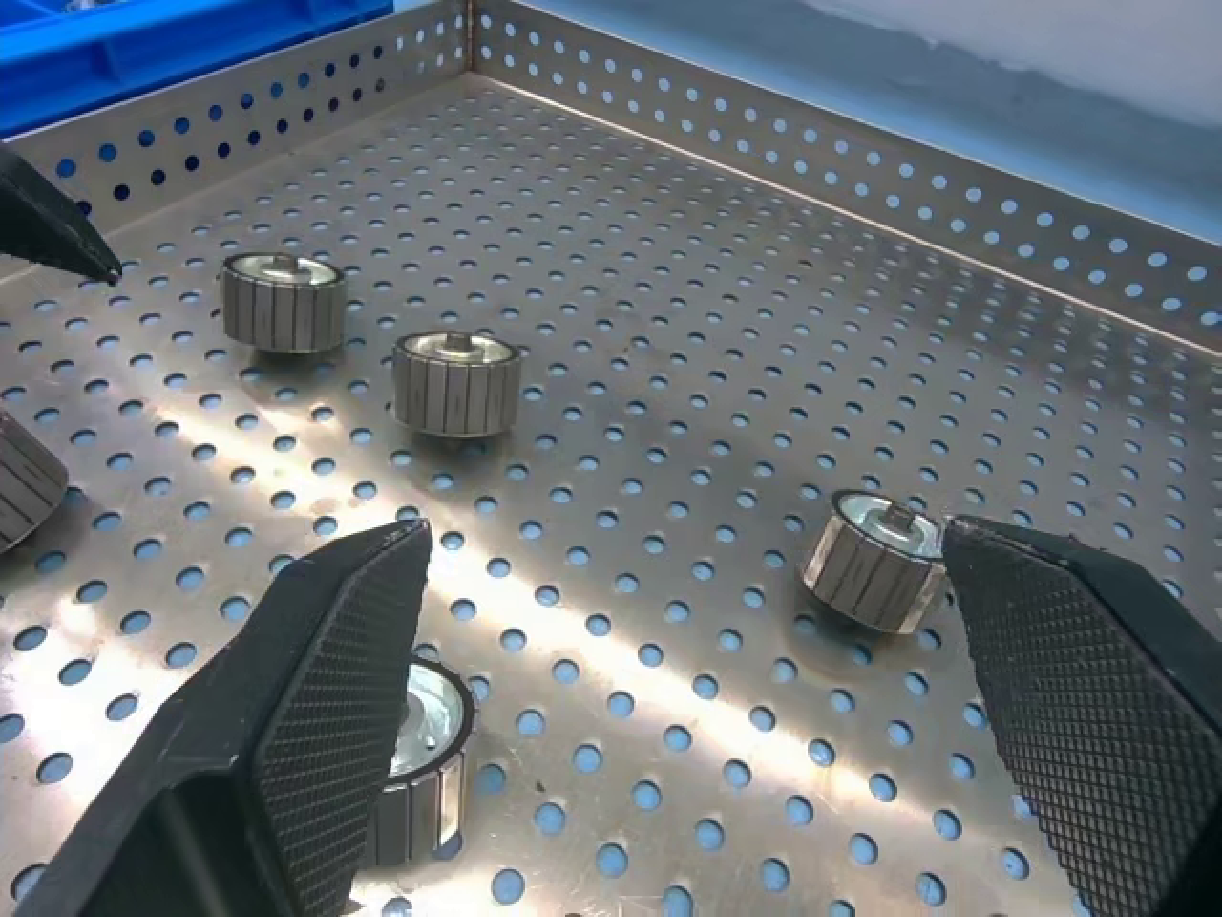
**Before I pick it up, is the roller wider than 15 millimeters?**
Yes

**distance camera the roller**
193 millimeters

